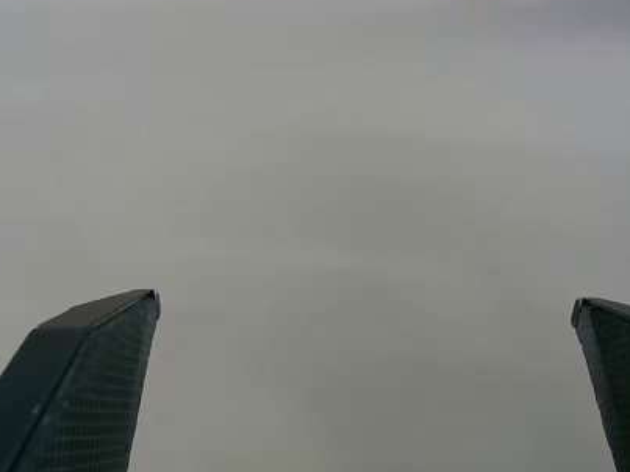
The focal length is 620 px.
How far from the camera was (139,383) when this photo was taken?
9.0cm

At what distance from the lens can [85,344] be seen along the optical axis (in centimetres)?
7.1

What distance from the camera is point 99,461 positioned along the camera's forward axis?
7.3 centimetres

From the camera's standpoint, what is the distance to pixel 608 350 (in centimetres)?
9.0

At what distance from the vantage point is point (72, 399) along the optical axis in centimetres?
6.7

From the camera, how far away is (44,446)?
61 mm

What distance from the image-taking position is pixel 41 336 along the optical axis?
72 millimetres

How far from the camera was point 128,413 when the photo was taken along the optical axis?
0.278 feet
